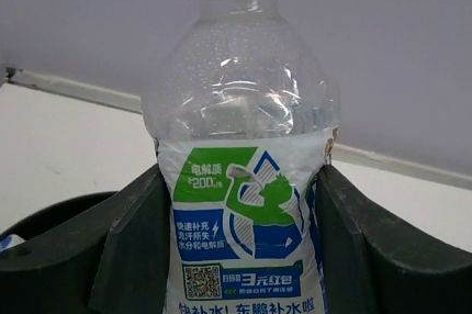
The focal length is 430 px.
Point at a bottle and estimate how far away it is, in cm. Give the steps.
Pixel: (242, 109)
Endpoints: (158, 157), (328, 157)
Size in the image = 328 − 158 = 170 px
Real size ≈ 5.3 cm
Depth = focal length × real size ÷ size in the image = 430 × 5.3 ÷ 170 = 13.4 cm
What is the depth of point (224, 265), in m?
0.124
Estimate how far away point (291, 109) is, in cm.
12.6
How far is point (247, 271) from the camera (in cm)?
12.5
